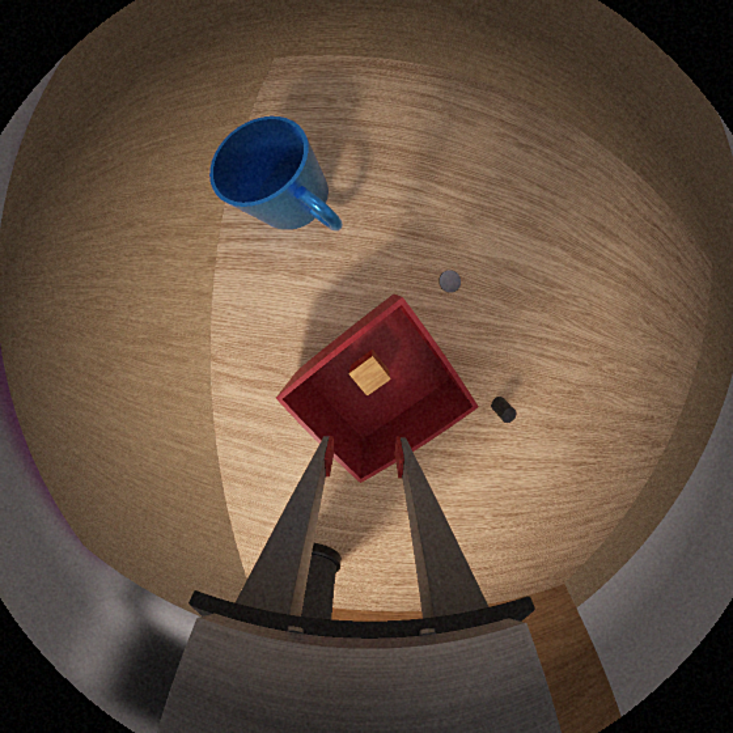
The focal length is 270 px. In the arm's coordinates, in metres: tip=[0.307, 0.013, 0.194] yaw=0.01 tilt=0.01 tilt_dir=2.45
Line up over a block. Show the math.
Block: pixel (369, 372)
Spot straight below the gripper: (366, 383)
Offset right in the picture ≈ 0.003 m
Offset up in the picture ≈ 0.011 m
Picture right, in the arm's axes = (cos(yaw), sin(yaw)) = (cos(0.01), sin(0.01)) = (1.000, 0.010)
Picture up, in the arm's axes = (-sin(yaw), cos(yaw)) = (-0.010, 1.000)
Move = offset right × picture right + offset up × picture up = 0.003 × (1.000, 0.010) + 0.011 × (-0.010, 1.000) = (0.003, 0.011) m
Target = tip + move = (0.307, 0.013) + (0.003, 0.011) = (0.310, 0.024) m
Distance to move = √(0.003² + 0.011²) = 0.011 m
Lined up before the move (within 0.02 m)? 0.011 < 0.02, so yes
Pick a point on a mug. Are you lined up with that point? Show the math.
Mug: pixel (267, 169)
Spot straight below the gripper: (366, 383)
Offset right in the picture ≈ -0.100 m
Offset up in the picture ≈ 0.211 m
Picture right, in the arm's axes = (cos(yaw), sin(yaw)) = (cos(0.01), sin(0.01)) = (1.000, 0.010)
Picture up, in the arm's axes = (-sin(yaw), cos(yaw)) = (-0.010, 1.000)
Move = offset right × picture right + offset up × picture up = -0.100 × (1.000, 0.010) + 0.211 × (-0.010, 1.000) = (-0.102, 0.210) m
Target = tip + move = (0.307, 0.013) + (-0.102, 0.210) = (0.205, 0.223) m
Distance to move = √((-0.102)² + 0.210²) = 0.233 m
Lined up (within 0.02 m)? 0.233 ≥ 0.02, so no
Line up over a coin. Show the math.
Coin: pixel (449, 282)
Spot straight below the gripper: (366, 383)
Offset right in the picture ≈ 0.080 m
Offset up in the picture ≈ 0.096 m
Picture right, in the arm's axes = (cos(yaw), sin(yaw)) = (cos(0.01), sin(0.01)) = (1.000, 0.010)
Picture up, in the arm's axes = (-sin(yaw), cos(yaw)) = (-0.010, 1.000)
Move = offset right × picture right + offset up × picture up = 0.080 × (1.000, 0.010) + 0.096 × (-0.010, 1.000) = (0.079, 0.097) m
Target = tip + move = (0.307, 0.013) + (0.079, 0.097) = (0.386, 0.110) m
Distance to move = √(0.079² + 0.097²) = 0.125 m
Lined up before the move (within 0.02 m)? 0.125 ≥ 0.02, so no
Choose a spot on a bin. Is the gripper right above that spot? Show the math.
Bin: pixel (393, 406)
Spot straight below the gripper: (366, 383)
Offset right in the picture ≈ 0.029 m
Offset up in the picture ≈ -0.036 m
Picture right, in the arm's axes = (cos(yaw), sin(yaw)) = (cos(0.01), sin(0.01)) = (1.000, 0.010)
Picture up, in the arm's axes = (-sin(yaw), cos(yaw)) = (-0.010, 1.000)
Move = offset right × picture right + offset up × picture up = 0.029 × (1.000, 0.010) + (-0.036) × (-0.010, 1.000) = (0.029, -0.036) m
Target = tip + move = (0.307, 0.013) + (0.029, -0.036) = (0.336, -0.023) m
Distance to move = √(0.029² + (-0.036)²) = 0.046 m
Lined up (within 0.02 m)? 0.046 ≥ 0.02, so no
